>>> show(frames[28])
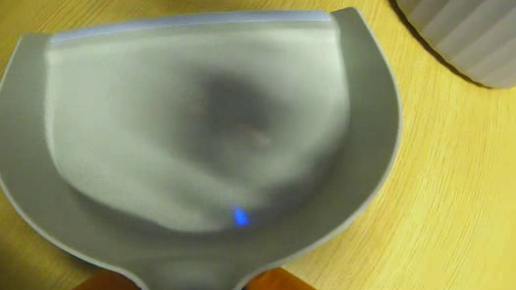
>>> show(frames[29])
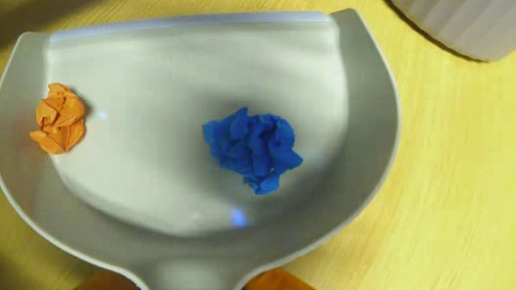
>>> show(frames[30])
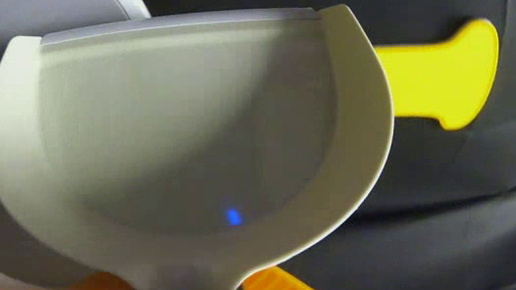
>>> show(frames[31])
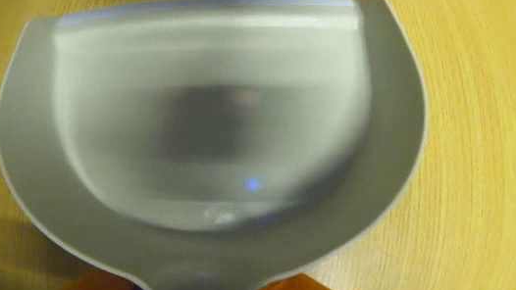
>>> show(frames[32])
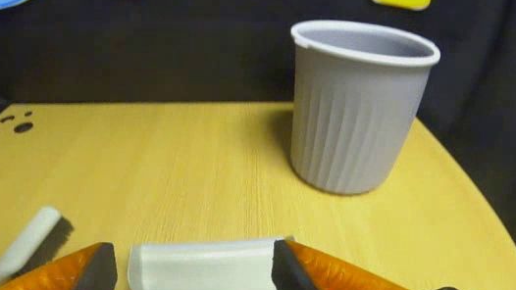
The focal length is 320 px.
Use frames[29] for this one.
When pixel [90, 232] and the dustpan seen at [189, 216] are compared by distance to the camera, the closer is pixel [90, 232].
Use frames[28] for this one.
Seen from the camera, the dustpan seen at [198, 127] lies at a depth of 16.2cm.
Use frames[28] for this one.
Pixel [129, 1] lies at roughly 20.2cm from the camera.
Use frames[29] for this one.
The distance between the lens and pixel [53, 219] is 12.3cm.
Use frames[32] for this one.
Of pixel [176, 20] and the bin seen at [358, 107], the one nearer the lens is the bin seen at [358, 107].
